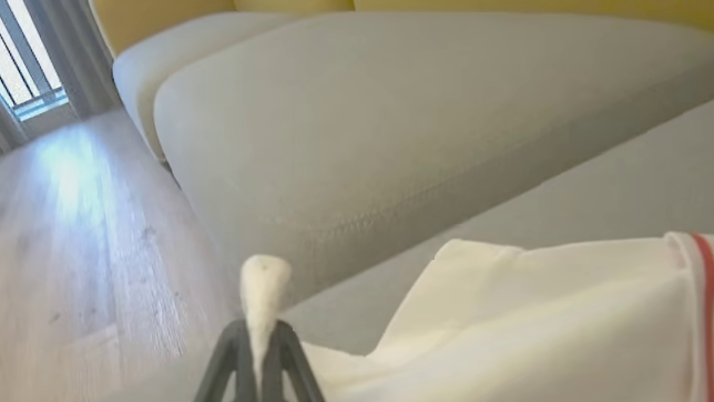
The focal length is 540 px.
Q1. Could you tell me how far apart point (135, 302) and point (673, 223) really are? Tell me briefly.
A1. Around 1.07 metres.

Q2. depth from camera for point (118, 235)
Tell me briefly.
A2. About 1.50 metres.

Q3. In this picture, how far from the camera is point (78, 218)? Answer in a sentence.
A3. Its depth is about 1.72 metres.

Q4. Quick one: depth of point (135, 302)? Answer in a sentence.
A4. The camera is 1.13 metres from point (135, 302).

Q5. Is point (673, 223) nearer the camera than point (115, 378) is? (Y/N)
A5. Y

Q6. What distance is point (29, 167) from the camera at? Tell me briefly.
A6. 2.59 metres, roughly.

